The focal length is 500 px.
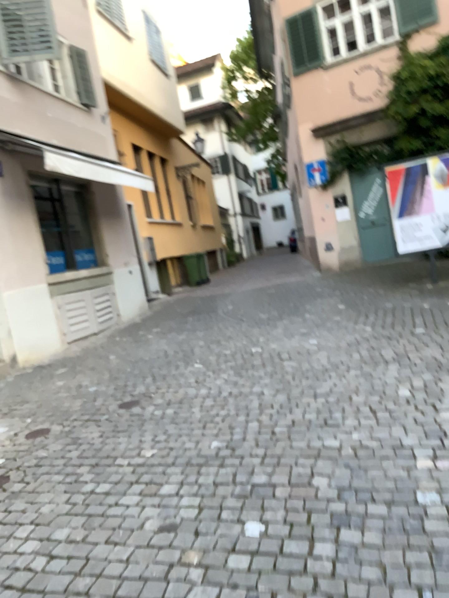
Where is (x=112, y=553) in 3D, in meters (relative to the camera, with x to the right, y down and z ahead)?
(-0.50, 1.17, 2.25)

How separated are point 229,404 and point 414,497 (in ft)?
5.92

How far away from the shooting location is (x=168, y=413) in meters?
3.95

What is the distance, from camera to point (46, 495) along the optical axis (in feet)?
9.50

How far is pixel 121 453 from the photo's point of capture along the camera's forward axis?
10.9ft

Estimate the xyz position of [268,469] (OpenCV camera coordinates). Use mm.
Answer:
(256, 995, 2832)

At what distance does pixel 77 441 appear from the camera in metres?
3.64

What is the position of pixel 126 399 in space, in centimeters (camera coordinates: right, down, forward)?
(-86, 94, 445)

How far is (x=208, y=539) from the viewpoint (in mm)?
2254

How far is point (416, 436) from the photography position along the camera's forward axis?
9.84 ft

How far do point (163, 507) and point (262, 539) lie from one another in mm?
600

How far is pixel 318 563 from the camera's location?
2.02 metres

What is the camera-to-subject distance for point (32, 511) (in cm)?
273

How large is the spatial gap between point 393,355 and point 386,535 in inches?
102

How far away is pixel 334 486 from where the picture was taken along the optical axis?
2574 millimetres
